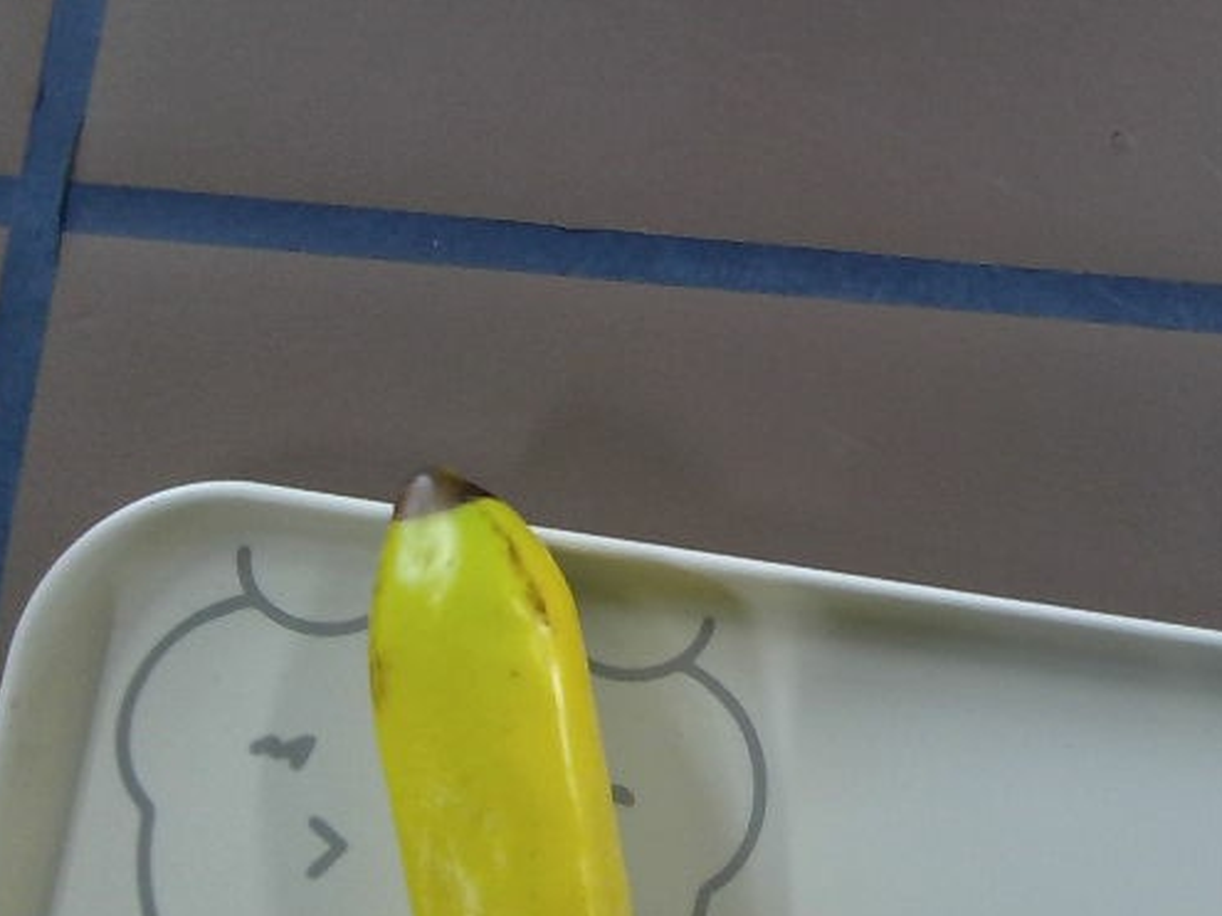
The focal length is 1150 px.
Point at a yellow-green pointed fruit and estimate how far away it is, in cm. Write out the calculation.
Pixel: (485, 719)
Endpoints: (381, 747), (594, 705)
Span in pixels = √((594 - 381)² + (747 - 705)²) = 217 px
Physical span ≈ 3.2 cm
Distance from the camera = focal length · physical span / span in pixels = 1150 · 3.2 / 217 = 17.0 cm
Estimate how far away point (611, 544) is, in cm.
20.5
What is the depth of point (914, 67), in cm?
22.9
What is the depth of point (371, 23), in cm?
22.5
